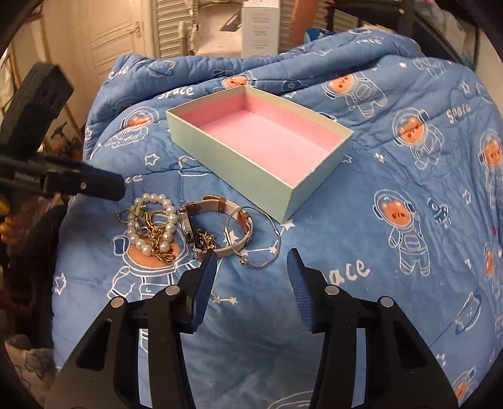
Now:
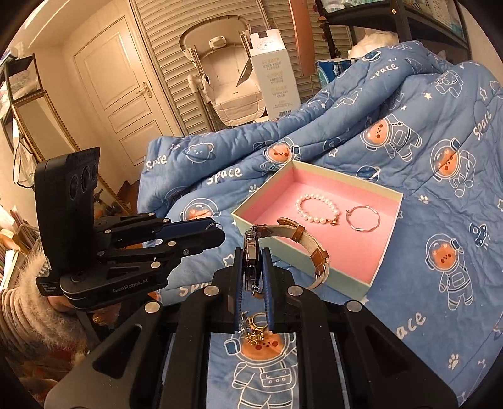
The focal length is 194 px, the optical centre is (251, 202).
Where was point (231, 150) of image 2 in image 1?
[190, 70]
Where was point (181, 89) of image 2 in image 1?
[169, 33]
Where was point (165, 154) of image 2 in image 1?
[129, 66]
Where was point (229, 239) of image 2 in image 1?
[158, 142]
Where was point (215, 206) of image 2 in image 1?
[157, 116]
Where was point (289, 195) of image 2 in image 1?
[233, 118]
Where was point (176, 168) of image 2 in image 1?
[134, 79]
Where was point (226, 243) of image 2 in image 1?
[154, 144]
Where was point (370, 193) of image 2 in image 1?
[318, 126]
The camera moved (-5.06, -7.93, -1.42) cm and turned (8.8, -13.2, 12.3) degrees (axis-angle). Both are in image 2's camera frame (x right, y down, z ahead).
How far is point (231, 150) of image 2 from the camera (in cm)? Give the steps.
In image 1: (190, 70)
Lens distortion: too large to triangulate
Depth by eye ≈ 37.6 cm
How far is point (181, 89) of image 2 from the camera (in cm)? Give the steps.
In image 1: (169, 33)
Lens distortion: too large to triangulate
Depth by eye ≈ 119.9 cm
